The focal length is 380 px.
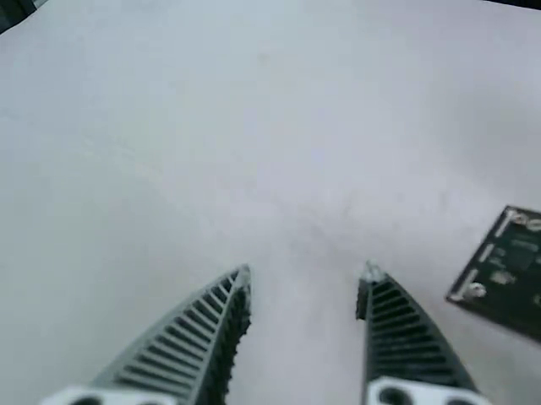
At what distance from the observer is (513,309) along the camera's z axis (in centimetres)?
8.7

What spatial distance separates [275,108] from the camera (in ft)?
0.916

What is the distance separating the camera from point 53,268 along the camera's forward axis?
22.3 centimetres

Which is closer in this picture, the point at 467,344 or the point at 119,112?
the point at 467,344

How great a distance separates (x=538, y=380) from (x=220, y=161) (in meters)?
0.209

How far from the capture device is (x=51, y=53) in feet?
1.068

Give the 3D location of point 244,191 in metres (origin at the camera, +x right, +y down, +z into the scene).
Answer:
(-0.012, -0.005, 0.244)

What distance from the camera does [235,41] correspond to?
0.322 m

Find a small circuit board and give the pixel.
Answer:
(505, 272)

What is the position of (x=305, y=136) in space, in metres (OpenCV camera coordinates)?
(0.029, -0.043, 0.264)

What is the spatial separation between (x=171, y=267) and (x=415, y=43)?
0.837ft

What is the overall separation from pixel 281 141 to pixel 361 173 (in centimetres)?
5.8

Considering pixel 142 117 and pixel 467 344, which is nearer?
pixel 467 344

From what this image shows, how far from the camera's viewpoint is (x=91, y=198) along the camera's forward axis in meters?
0.247

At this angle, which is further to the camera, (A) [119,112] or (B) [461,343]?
(A) [119,112]

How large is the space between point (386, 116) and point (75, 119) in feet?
0.738

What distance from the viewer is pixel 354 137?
0.857 feet

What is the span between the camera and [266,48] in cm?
31.5
